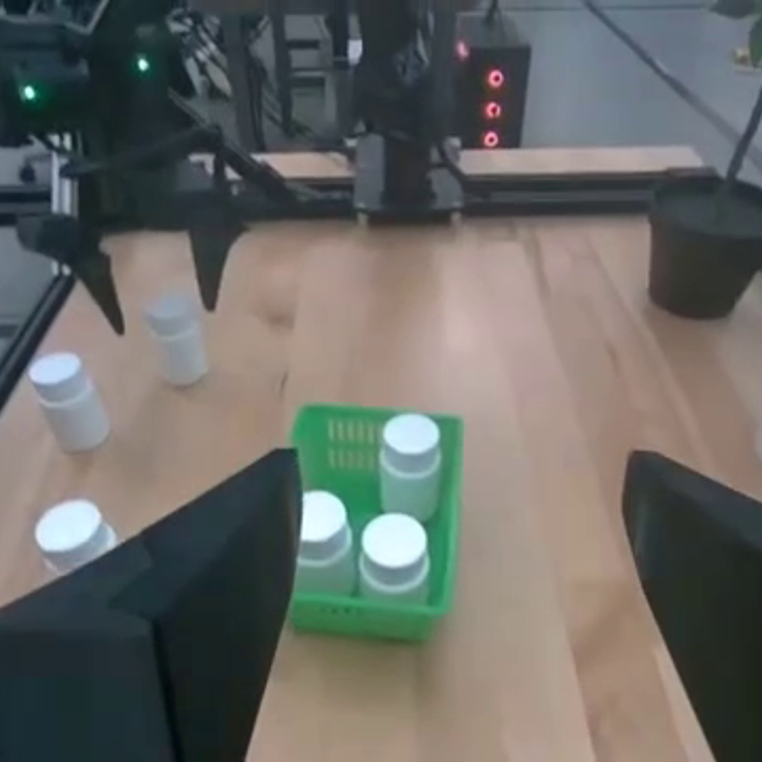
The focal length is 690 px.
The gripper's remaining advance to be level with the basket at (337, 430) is 35.2 cm.
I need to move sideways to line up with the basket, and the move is 5.2 cm to the left.
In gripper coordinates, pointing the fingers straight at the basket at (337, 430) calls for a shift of 5.2 cm to the left and 15.2 cm down.
